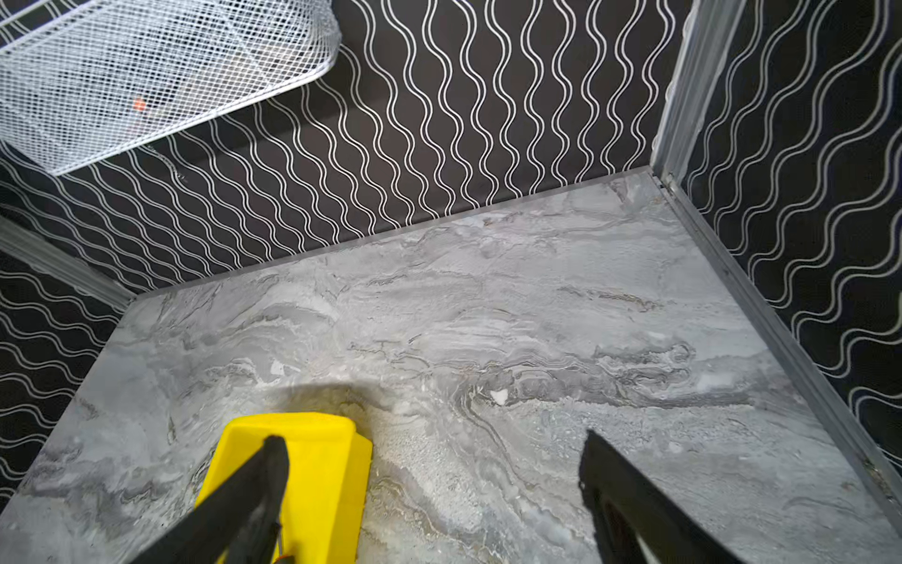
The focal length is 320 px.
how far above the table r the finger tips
Around 304mm

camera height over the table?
Around 406mm

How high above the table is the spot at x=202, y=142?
Around 227mm

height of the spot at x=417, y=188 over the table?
Around 51mm

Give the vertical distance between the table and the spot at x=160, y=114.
Around 317mm

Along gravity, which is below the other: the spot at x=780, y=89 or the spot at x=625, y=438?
The spot at x=625, y=438

